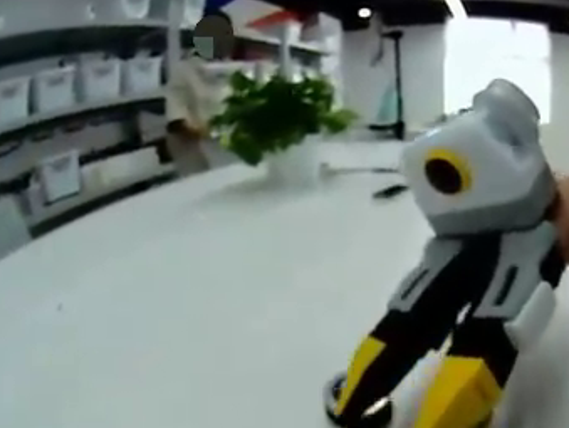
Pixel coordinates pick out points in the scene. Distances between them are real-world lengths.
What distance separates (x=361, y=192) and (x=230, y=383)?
1.981 feet

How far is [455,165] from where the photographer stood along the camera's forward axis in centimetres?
17.0

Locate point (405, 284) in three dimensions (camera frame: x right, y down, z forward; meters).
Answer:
(0.073, 0.042, 0.205)

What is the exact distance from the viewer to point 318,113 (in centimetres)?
83.1

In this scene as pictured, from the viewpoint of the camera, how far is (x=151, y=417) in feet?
0.71

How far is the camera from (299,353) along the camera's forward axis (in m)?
0.27

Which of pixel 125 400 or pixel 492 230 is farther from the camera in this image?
pixel 125 400

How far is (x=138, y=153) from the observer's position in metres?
2.61

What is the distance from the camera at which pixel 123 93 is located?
2.18m

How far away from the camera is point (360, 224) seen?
56.6 cm

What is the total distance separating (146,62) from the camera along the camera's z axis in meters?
2.24

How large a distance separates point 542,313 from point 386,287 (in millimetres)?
229

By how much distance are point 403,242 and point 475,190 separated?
0.31 metres

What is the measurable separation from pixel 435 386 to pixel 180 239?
0.55m

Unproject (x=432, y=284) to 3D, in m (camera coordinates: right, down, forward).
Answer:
(0.083, 0.039, 0.187)

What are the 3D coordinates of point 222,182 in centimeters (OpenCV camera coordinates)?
(-20.0, -10.6, 113.5)

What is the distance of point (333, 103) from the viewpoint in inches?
34.15

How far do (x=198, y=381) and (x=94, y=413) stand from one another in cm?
9.4

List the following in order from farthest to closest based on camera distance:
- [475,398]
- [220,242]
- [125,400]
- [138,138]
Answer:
[138,138]
[220,242]
[125,400]
[475,398]

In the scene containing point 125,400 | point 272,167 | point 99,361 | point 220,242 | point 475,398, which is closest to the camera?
point 475,398

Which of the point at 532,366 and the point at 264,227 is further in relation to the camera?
the point at 264,227

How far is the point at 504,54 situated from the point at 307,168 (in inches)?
179.49
